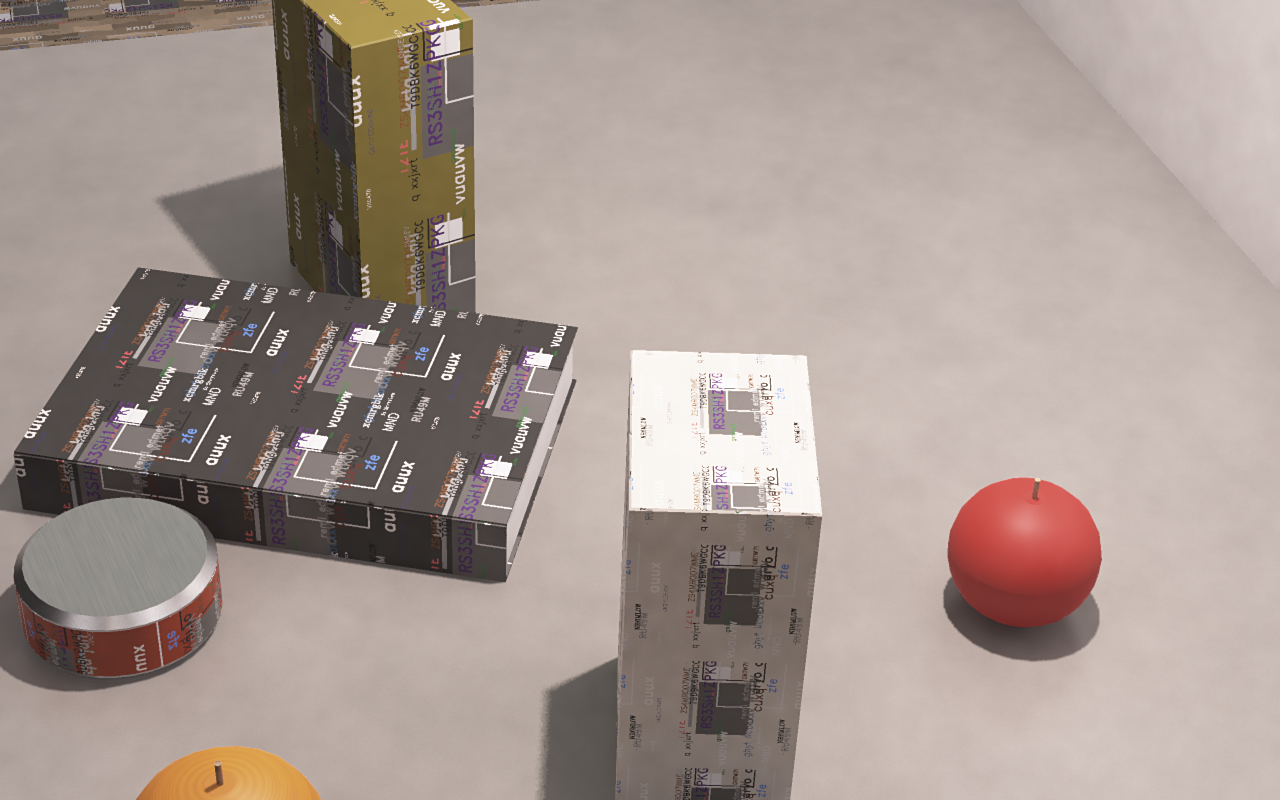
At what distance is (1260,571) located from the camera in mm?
1004

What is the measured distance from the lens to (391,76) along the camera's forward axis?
1035mm

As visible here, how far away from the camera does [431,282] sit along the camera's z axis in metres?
1.117

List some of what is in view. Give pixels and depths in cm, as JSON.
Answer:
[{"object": "book", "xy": [309, 421], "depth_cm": 101.4}]

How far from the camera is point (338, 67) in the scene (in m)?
1.035

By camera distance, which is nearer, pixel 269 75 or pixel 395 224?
pixel 395 224

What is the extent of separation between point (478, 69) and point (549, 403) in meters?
0.391

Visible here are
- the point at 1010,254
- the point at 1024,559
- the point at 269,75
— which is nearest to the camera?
the point at 1024,559

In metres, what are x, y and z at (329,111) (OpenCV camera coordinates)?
(-0.150, -0.140, 1.061)

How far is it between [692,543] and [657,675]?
66mm

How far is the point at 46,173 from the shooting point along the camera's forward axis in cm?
124.3

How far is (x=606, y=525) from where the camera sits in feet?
3.325

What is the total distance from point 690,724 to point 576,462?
24.2cm

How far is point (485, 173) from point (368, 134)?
21.8 centimetres

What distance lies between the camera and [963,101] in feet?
4.427

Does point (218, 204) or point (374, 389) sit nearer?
point (374, 389)

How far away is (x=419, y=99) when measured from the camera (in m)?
1.051

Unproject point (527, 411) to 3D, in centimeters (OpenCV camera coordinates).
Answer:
(-5.3, 0.5, 102.6)
